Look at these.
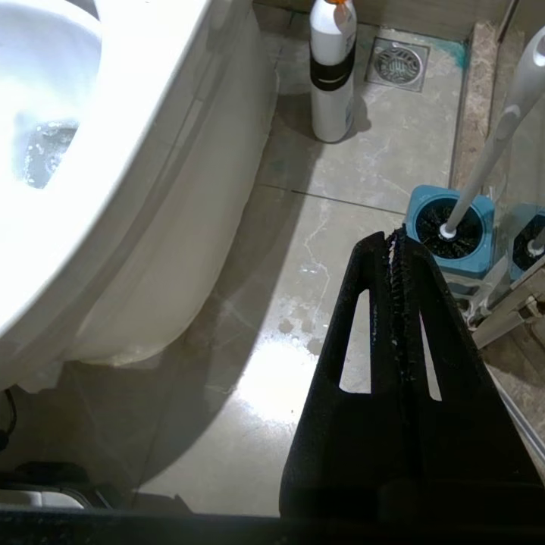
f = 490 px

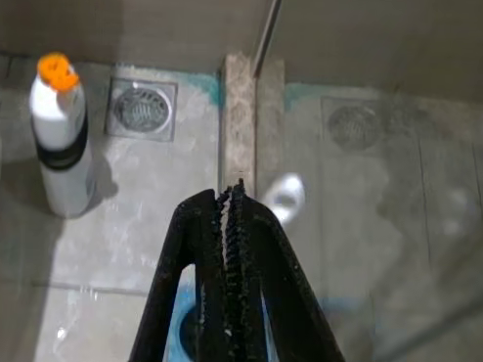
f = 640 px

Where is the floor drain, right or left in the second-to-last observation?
Right.
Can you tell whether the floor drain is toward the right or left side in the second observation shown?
Left.
